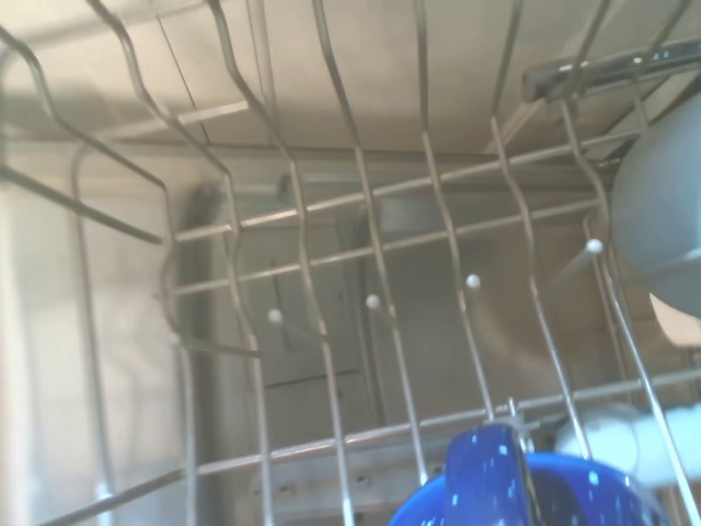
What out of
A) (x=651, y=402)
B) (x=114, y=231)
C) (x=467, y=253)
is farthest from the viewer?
(x=467, y=253)

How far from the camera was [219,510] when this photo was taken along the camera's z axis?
0.35 meters

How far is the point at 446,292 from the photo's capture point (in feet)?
1.62

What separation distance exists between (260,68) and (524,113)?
0.919ft

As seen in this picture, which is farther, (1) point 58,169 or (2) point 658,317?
(2) point 658,317

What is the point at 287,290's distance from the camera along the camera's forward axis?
1.365 ft

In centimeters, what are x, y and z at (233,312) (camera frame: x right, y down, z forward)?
(-7.7, 2.8, 40.0)

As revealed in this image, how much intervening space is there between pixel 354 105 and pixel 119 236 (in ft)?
0.76

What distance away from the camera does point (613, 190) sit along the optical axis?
28.2 cm

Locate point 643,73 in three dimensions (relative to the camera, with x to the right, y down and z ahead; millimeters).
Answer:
(139, -94, 324)

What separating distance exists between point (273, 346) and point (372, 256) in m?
0.11

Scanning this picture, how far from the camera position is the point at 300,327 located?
1.352ft

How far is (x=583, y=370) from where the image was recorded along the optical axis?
0.58 meters

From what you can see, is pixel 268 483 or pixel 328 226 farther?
pixel 328 226

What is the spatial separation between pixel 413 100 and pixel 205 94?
0.565 ft

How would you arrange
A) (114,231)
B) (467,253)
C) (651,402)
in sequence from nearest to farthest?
(651,402)
(114,231)
(467,253)

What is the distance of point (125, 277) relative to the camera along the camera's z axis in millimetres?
385

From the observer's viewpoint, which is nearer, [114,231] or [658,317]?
[114,231]

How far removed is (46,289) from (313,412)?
16.9cm

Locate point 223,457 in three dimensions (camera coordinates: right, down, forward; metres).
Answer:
(-0.077, 0.108, 0.373)

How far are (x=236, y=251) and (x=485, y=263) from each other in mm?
245

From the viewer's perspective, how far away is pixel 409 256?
0.49 meters

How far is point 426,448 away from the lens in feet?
1.03
